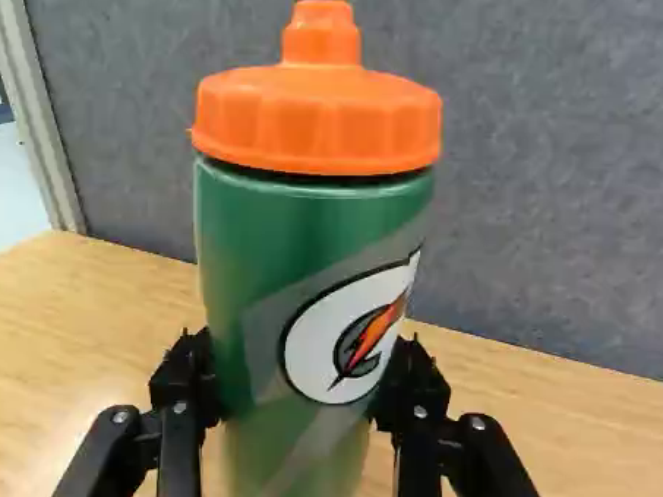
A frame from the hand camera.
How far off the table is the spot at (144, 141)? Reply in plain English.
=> The spot at (144, 141) is 13.2 cm above the table.
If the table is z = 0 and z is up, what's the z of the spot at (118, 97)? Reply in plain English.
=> The spot at (118, 97) is 17.4 cm above the table.
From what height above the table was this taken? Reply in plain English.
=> The lens's height over the table is 24.8 cm.
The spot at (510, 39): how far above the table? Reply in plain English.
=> Measured up from the table, the spot at (510, 39) is at 25.1 cm.
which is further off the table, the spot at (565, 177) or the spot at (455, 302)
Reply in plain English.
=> Of the spot at (565, 177) and the spot at (455, 302), the spot at (565, 177) is higher.
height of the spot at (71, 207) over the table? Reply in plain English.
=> The spot at (71, 207) is 3.6 cm above the table.
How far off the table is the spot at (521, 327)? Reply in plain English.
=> Relative to the table, the height of the spot at (521, 327) is 0.0 cm.
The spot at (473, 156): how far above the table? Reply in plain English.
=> Relative to the table, the height of the spot at (473, 156) is 16.5 cm.
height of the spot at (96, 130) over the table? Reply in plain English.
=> Measured up from the table, the spot at (96, 130) is at 13.6 cm.
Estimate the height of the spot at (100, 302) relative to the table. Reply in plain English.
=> Relative to the table, the height of the spot at (100, 302) is 0.0 cm.
